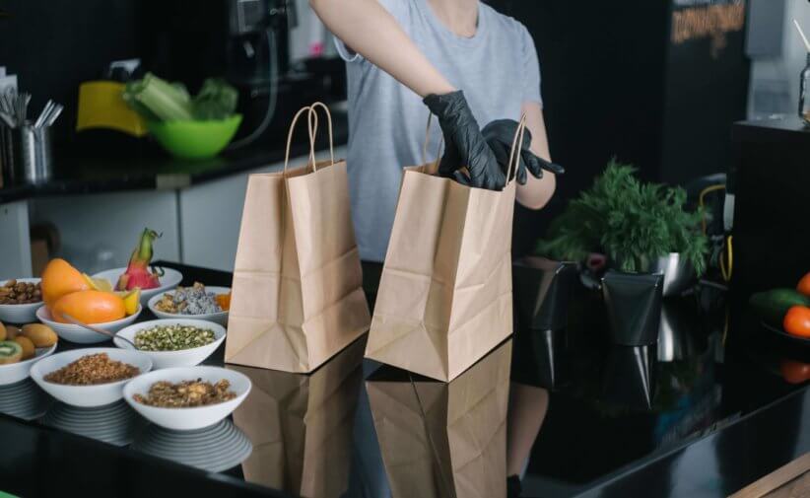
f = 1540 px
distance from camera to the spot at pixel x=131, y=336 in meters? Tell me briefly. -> Roughly 2.14 meters.
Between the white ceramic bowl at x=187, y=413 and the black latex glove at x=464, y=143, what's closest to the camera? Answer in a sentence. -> The white ceramic bowl is the nearer one.
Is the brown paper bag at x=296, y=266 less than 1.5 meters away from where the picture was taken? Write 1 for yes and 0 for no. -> 0
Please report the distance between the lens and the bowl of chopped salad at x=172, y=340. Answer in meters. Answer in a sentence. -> Its depth is about 2.11 meters.
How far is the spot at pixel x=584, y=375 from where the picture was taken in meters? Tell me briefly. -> Looks like 2.14 meters.
